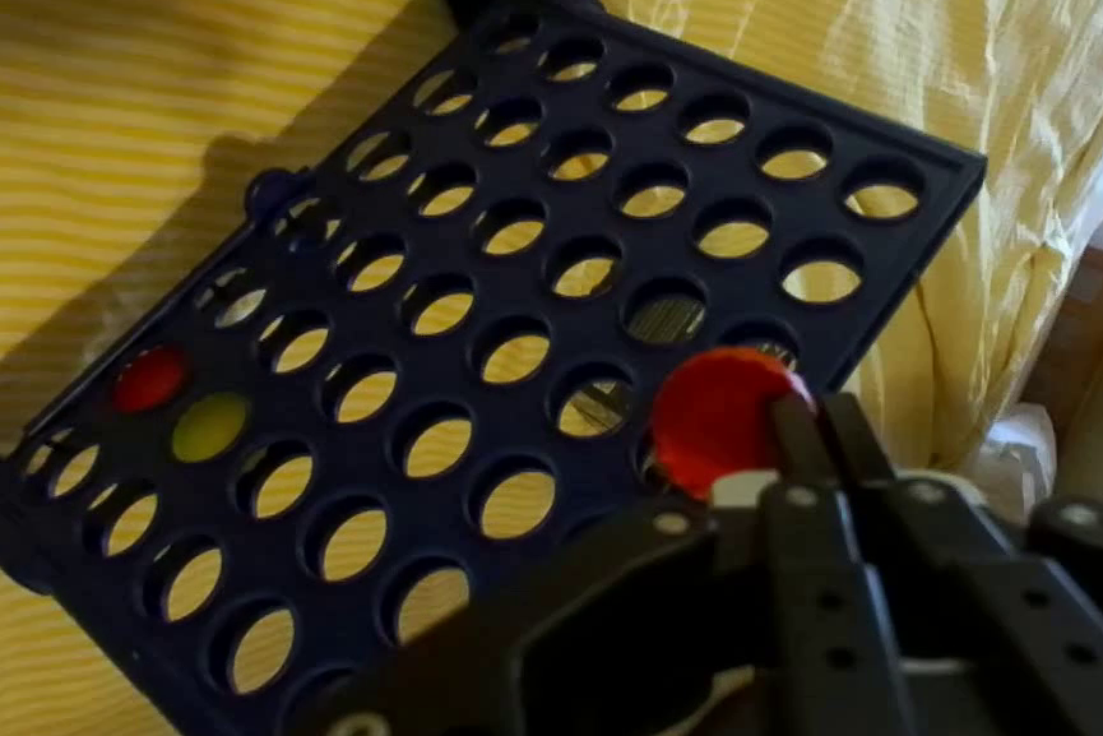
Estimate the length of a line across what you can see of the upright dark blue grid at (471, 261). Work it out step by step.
Real size ≈ 25.8 cm
Opposite edges: (75, 620), (704, 51)
Size in the image = √((704 − 75)² + (620 − 51)²) = 848 px
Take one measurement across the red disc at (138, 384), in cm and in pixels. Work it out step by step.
Real size ≈ 2.5 cm
Opposite edges: (112, 396), (185, 364)
Size in the image = √((185 − 112)² + (396 − 364)²) = 80 px
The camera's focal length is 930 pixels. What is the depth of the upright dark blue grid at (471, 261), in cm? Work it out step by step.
Distance = focal length × real size / size in the image = 930 × 25.8 / 848 = 28.3 cm
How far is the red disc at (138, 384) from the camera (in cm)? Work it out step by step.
Distance = focal length × real size / size in the image = 930 × 2.5 / 80 = 29.1 cm
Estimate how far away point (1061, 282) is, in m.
1.44
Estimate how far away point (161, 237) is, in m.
0.33
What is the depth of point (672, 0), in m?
0.46
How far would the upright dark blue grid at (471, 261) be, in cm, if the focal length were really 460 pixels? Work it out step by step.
Distance = focal length × real size / size in the image = 460 × 25.8 / 848 = 14.0 cm
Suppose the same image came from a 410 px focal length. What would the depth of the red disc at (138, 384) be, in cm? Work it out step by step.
Distance = focal length × real size / size in the image = 410 × 2.5 / 80 = 12.8 cm
